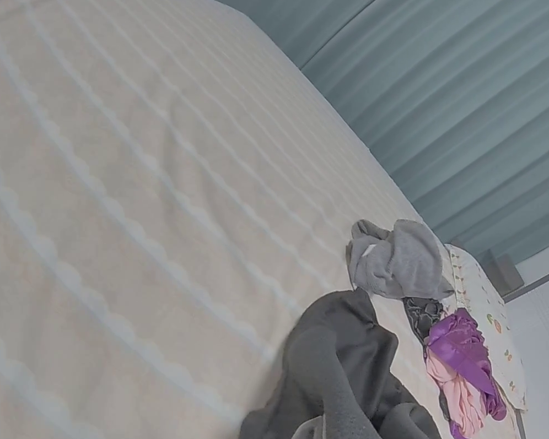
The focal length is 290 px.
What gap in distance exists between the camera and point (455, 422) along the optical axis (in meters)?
0.361

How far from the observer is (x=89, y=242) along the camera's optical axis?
226mm

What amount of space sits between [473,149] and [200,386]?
163.1 cm

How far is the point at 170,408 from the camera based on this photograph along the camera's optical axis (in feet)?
0.590

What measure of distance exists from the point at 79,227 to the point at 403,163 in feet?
5.126

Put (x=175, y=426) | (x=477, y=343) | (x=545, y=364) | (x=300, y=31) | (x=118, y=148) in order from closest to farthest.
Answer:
(x=175, y=426), (x=118, y=148), (x=477, y=343), (x=545, y=364), (x=300, y=31)

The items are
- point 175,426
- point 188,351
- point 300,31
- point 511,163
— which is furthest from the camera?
point 300,31

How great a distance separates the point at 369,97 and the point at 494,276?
121.9cm

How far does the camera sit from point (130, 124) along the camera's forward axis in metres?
0.340

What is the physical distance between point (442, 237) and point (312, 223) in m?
1.402

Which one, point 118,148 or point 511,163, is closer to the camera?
point 118,148

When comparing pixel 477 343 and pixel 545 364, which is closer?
pixel 477 343

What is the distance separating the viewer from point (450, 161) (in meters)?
1.366

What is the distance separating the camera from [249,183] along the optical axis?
43.0 cm

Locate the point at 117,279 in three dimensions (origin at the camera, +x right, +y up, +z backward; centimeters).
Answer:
(-13.0, -4.4, -22.2)

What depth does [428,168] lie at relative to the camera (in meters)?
1.432

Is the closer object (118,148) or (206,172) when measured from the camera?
(118,148)

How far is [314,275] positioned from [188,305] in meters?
0.197

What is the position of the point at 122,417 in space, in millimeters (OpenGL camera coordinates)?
(-111, -126, -157)

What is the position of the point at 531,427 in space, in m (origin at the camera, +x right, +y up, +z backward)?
(0.827, -0.657, -0.526)

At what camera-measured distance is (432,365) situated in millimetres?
437

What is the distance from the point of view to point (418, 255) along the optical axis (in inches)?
18.77

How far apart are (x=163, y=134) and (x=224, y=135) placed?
11.4cm
